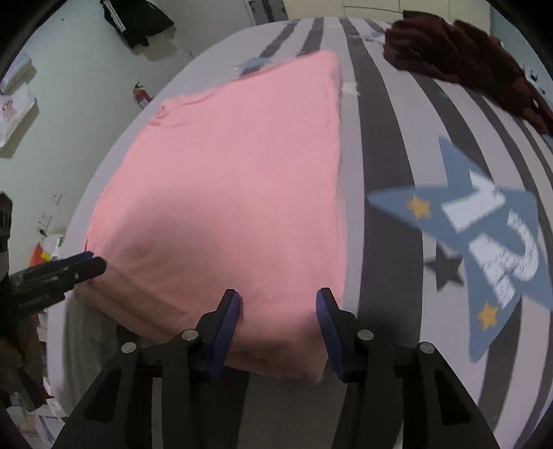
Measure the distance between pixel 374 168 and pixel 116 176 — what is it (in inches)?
12.43

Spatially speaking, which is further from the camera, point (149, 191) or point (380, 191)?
point (149, 191)

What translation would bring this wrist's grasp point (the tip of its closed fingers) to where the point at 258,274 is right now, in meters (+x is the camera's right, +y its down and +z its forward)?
(-0.013, -0.015, 0.002)

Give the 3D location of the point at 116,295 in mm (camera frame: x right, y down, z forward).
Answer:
(-139, 47, 141)

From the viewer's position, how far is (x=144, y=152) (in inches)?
9.09

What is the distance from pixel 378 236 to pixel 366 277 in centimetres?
2.6

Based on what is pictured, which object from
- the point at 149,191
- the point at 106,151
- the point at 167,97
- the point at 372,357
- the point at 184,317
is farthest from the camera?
the point at 106,151

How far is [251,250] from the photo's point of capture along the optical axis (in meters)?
0.138

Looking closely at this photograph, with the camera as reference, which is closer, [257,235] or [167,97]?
[257,235]

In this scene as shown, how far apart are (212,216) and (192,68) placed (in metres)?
0.565

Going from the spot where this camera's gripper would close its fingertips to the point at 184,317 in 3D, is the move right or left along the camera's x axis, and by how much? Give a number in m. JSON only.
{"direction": "left", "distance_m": 0.064}

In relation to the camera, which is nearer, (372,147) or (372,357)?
(372,357)

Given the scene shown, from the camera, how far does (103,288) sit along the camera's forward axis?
0.469 feet

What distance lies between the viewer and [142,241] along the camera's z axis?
16.0 cm

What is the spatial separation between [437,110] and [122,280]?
0.340 metres

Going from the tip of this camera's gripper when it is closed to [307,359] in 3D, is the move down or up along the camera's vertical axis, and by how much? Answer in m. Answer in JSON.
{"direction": "down", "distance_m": 0.029}

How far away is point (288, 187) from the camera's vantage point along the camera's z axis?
14.9 cm

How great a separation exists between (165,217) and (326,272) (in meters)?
0.137

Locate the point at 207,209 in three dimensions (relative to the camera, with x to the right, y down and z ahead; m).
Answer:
(-0.054, -0.024, 0.158)

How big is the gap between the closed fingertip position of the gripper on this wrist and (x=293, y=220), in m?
0.051

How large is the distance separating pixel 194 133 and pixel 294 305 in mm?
214

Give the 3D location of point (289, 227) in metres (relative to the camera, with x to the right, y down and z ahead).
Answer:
(0.008, -0.009, 0.138)

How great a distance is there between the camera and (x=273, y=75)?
0.226m

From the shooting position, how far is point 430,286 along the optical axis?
98mm

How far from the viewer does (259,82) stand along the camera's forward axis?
8.83 inches

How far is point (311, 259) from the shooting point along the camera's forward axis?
12.7cm

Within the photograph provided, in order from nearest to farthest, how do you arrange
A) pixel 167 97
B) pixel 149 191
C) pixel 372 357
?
pixel 372 357 < pixel 149 191 < pixel 167 97
